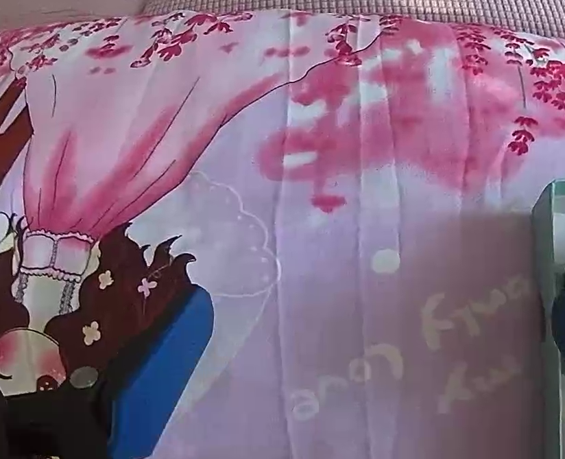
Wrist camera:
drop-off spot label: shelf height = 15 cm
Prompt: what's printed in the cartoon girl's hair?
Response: there are small pale flowers in her hair.

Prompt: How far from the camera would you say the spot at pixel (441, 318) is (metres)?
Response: 0.189 m

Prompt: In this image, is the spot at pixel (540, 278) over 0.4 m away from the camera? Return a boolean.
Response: False

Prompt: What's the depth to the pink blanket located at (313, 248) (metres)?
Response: 0.217 m

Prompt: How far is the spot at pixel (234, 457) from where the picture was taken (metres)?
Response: 0.178 m

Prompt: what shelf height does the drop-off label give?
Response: the label gives a shelf height of 15 cm.

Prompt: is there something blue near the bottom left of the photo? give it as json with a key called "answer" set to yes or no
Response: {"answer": "yes"}

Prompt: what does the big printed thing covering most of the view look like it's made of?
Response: it looks like soft, creased fabric.

